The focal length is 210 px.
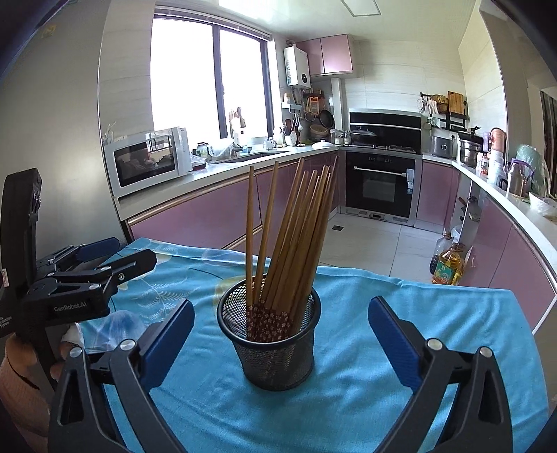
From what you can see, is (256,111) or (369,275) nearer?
(369,275)

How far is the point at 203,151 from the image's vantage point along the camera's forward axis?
1.42 meters

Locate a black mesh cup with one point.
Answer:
[274, 340]

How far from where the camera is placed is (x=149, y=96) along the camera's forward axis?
934 mm

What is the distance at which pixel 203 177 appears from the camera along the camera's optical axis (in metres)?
0.87

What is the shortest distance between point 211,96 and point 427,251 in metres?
2.34

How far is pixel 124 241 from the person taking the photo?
1.770 ft

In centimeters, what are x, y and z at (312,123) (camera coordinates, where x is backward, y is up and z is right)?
(-243.2, 151.5, 41.8)

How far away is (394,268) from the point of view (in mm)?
1463

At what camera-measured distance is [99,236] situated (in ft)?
1.49

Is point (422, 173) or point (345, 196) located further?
point (345, 196)

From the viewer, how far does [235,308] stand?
0.20 metres

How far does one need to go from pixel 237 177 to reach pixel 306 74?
2036 millimetres

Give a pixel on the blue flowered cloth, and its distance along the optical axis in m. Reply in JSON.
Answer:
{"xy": [366, 382], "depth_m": 0.179}

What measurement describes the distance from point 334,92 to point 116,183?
2642mm

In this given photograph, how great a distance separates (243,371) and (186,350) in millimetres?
85

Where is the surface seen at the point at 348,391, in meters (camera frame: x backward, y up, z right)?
(-0.174, -0.156, 0.071)

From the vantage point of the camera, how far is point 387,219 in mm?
2148

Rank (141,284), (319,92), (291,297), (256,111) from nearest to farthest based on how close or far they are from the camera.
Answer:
(291,297) < (141,284) < (256,111) < (319,92)
